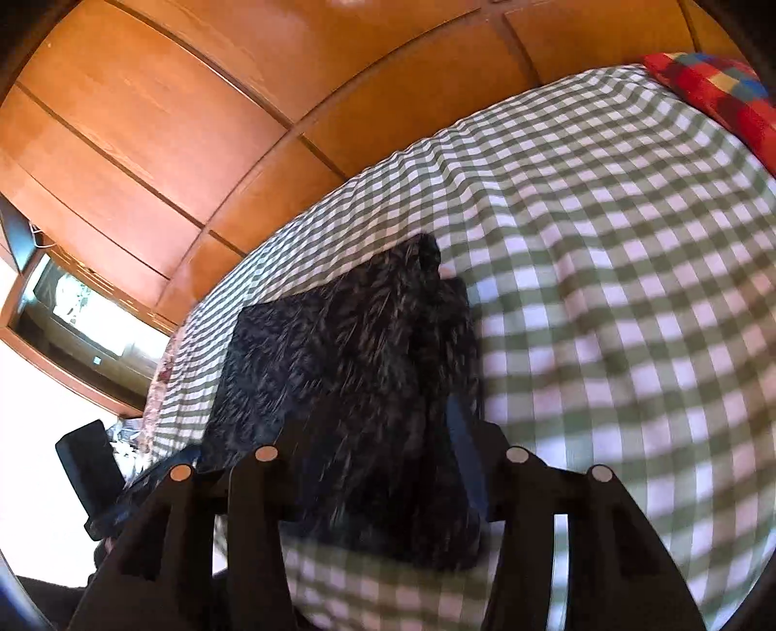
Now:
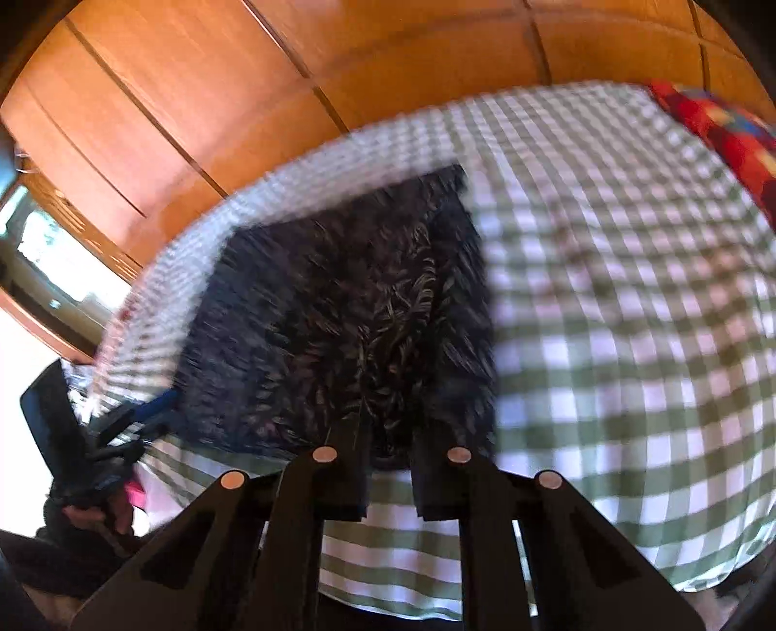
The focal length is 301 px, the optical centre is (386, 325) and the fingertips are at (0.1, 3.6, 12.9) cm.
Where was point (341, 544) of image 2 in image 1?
[360, 612]
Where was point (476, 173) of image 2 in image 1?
[470, 218]
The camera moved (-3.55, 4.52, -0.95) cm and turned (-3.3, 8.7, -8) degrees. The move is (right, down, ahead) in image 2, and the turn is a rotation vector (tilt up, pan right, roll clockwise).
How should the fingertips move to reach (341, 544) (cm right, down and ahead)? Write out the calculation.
Same point in image 1: (360, 612)
Lens distortion: too large to triangulate
Estimated depth ≈ 13.8 cm
Right of the camera ≈ -2.6 cm
Down from the camera ≈ 12.7 cm
From the fingertips = (right, down, depth) - fingertips = (-2.6, 12.7, 13.8) - (0.1, 3.6, 12.9) = (-2.7, 9.1, 0.9) cm
If I closed now, would that point be between the fingertips? no
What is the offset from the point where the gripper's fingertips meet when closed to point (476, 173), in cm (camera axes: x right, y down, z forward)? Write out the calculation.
Same point in image 1: (470, 218)
Lens distortion: too large to triangulate
Estimated depth ≈ 23.8 cm
Right of the camera ≈ 8.2 cm
Down from the camera ≈ -13.8 cm
From the fingertips = (right, down, depth) - fingertips = (8.2, -13.8, 23.8) - (0.1, 3.6, 12.9) = (8.1, -17.4, 10.9) cm
If I closed now, would that point be between the fingertips? no
